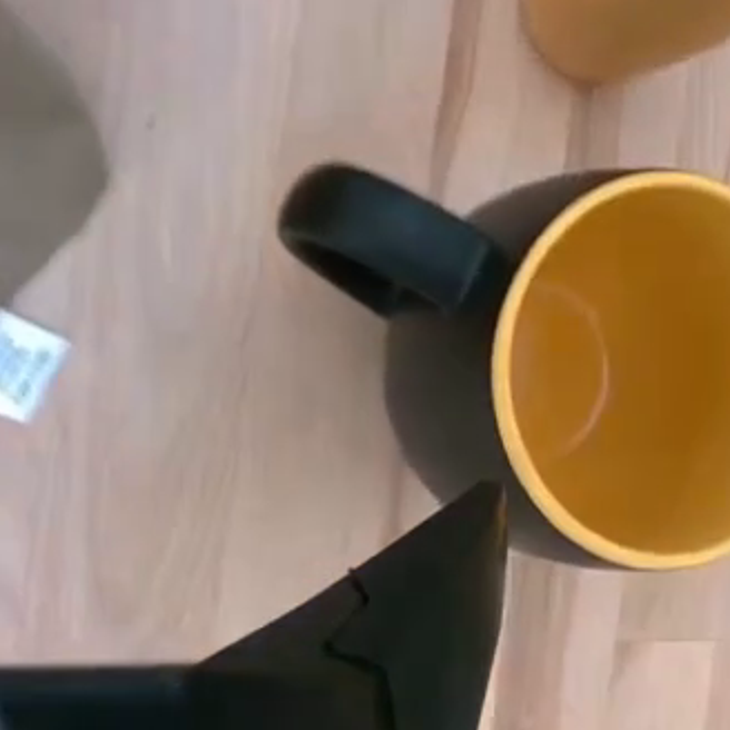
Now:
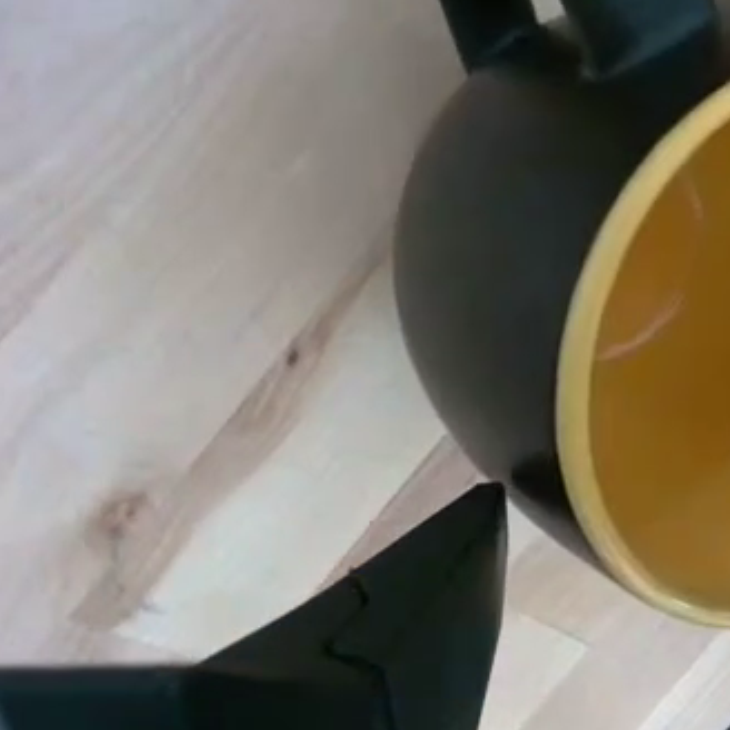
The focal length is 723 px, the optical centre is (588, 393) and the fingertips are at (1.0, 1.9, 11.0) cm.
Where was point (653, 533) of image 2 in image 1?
[669, 531]
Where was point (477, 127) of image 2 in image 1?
[406, 349]
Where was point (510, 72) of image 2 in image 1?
[411, 319]
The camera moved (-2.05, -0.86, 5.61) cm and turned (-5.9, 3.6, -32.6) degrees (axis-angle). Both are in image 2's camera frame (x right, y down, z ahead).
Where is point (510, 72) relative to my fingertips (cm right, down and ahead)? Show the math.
In image 1: (411, 319)
Lens distortion: small
Corrected for the turn = (411, 319) rotated by (5.9, -3.6, 32.6) degrees = (452, 144)
Parallax in y = 144 - 72 = 72 px
Pixels from centre = 144 - 393 = -249 px
Depth = (focal length × move down - pixels from centre × move ahead) / parallax = (723 × (-0.86) - (-249) × 5.61) / 72 = (-621.78 - (-1396.89)) / 72 = 775.11 / 72 = 10.8 cm
Right of the camera = (x - centre x) × depth / focal length = (510 - 588) × 10.8 / 723 = -1.2 cm
Down from the camera = (y - centre y) × depth / focal length = (72 - 393) × 10.8 / 723 = -4.8 cm
From the fingertips = (right, down, depth) - fingertips = (-1.2, -4.8, 10.8) - (1.0, 1.9, 11.0) = (-2.2, -6.7, -0.2) cm
Would closing now pinch that exact spot? no
